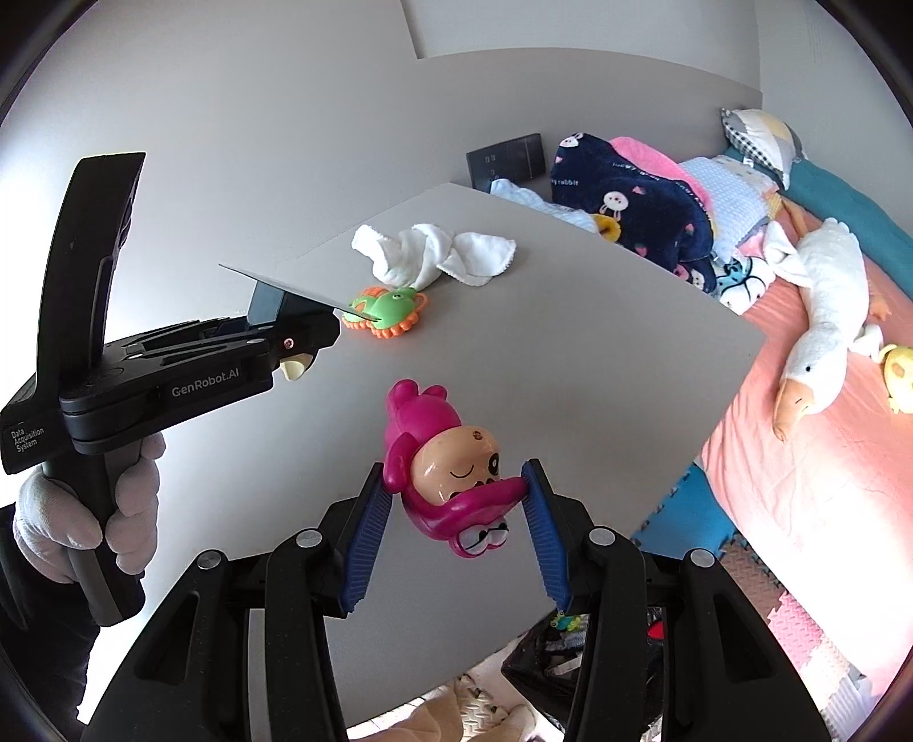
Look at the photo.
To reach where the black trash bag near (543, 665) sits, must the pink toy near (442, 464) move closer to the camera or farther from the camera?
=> Farther.
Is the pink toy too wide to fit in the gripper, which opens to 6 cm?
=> No.
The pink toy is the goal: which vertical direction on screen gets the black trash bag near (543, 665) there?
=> Up.
